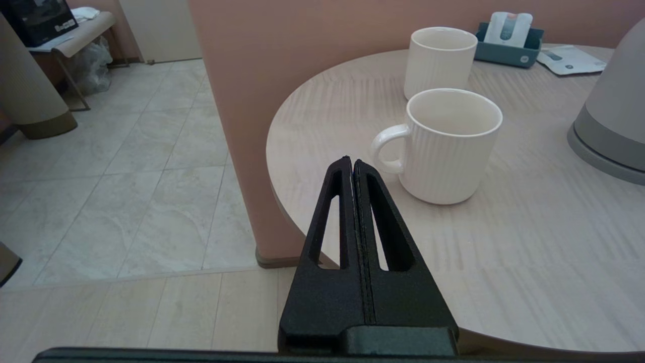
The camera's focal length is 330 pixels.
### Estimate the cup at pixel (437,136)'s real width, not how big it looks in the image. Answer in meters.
Just about 0.089 m.

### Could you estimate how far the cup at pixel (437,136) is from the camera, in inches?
The camera is 11.4 in from the cup at pixel (437,136).

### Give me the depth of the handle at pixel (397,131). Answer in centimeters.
Estimated at 31.8 cm.

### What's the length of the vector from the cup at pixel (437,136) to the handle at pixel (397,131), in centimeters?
The distance is about 4.1 cm.

